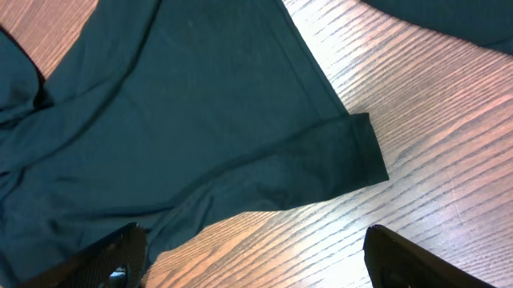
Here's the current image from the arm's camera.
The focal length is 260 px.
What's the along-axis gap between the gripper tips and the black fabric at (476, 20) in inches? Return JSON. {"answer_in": 5.9}
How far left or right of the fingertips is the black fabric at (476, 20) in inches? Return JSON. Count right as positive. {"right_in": 6.7}
